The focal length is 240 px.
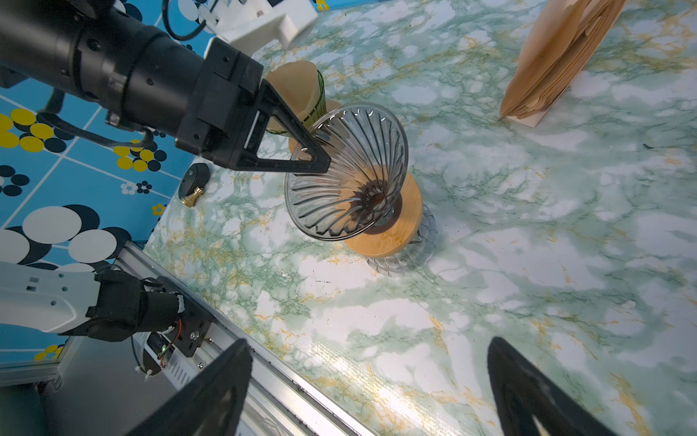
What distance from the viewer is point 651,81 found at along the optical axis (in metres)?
0.299

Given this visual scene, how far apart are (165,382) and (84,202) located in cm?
43.7

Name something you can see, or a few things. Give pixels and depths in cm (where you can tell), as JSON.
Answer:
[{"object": "round wooden collar", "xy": [392, 230], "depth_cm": 24.6}, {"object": "clear ribbed glass funnel", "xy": [346, 173]}]

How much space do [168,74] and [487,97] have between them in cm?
39.2

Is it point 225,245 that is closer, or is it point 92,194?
point 225,245

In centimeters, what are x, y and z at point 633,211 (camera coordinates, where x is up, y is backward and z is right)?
(0.1, -26.4, 28.8)

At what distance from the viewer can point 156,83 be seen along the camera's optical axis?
5.69 inches

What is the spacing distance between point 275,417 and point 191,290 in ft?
0.968

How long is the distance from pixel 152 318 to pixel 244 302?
0.158 m

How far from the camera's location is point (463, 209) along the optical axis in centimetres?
33.5

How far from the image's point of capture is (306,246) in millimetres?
413

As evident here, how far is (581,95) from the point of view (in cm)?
32.5

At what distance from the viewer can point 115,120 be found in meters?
0.148

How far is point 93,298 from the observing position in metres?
0.352

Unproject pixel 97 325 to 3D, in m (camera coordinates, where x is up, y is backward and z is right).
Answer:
(-0.155, -0.355, -0.398)

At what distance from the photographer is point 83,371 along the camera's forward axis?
51.9 cm

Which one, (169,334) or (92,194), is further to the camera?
(92,194)

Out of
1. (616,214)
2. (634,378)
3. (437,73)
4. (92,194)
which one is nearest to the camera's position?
(634,378)
